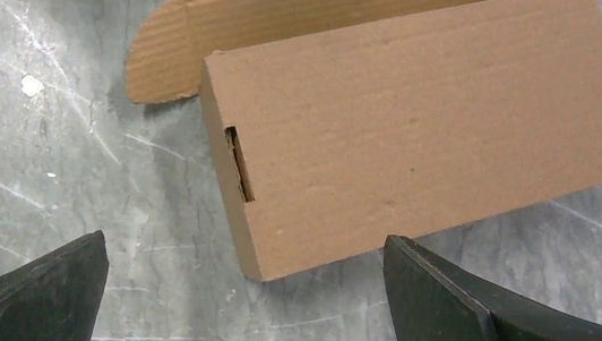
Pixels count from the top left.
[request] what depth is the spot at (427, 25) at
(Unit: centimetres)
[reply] 21.5
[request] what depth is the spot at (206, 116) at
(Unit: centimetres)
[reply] 22.9
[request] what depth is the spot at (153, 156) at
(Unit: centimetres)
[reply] 23.3
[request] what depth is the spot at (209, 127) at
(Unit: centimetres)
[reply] 22.7
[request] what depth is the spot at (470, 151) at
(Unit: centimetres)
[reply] 21.1
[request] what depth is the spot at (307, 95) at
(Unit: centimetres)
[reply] 19.8
